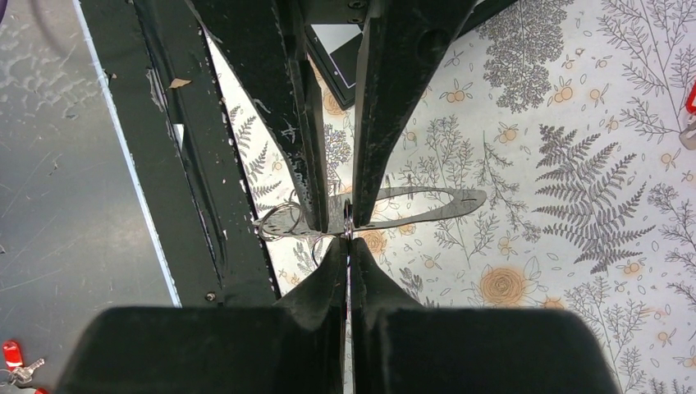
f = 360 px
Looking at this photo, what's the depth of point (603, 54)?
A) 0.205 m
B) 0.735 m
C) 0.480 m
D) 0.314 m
D)
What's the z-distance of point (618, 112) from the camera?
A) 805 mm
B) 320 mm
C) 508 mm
B)
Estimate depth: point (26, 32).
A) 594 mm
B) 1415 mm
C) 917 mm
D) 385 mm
D)
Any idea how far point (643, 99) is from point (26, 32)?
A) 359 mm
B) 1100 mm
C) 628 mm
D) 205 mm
C)
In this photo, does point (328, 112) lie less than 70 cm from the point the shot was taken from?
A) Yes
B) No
A)
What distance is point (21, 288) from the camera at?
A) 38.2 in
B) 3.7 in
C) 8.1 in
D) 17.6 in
D)
